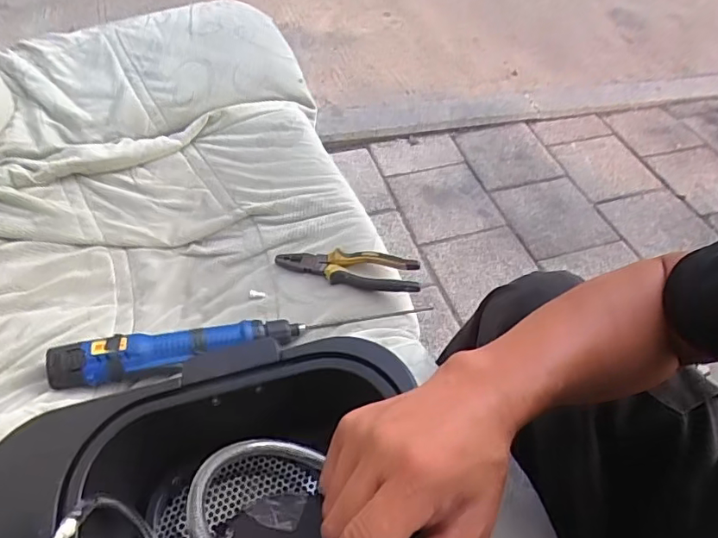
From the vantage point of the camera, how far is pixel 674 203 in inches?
53.76

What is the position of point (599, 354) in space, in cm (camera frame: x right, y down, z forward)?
(17.5, 6.3, 38.6)

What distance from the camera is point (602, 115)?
159.8 centimetres

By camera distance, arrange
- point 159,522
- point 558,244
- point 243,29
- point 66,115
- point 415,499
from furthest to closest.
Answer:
point 558,244
point 243,29
point 66,115
point 159,522
point 415,499

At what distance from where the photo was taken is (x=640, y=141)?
1.527 meters

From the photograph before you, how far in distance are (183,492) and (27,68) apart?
31.26 inches

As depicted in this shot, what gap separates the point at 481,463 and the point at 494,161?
4.065ft

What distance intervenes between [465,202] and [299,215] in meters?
0.668

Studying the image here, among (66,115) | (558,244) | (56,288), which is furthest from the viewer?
(558,244)

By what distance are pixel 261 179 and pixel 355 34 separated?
1127 mm

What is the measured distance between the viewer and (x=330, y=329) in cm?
66.1

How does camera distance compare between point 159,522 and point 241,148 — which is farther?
point 241,148

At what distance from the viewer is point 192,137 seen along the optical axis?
2.837ft

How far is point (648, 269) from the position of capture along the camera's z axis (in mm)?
431

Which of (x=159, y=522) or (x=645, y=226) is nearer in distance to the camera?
(x=159, y=522)

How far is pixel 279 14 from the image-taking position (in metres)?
1.765

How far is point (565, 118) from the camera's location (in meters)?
1.575

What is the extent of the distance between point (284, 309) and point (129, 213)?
29.8 centimetres

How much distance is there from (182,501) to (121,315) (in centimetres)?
32.2

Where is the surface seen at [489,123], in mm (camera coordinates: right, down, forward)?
(375, -418, 1521)

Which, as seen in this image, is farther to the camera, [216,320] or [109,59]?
[109,59]

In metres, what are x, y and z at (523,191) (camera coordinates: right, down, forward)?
(0.423, -0.199, 1.362)

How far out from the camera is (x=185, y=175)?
0.821 meters
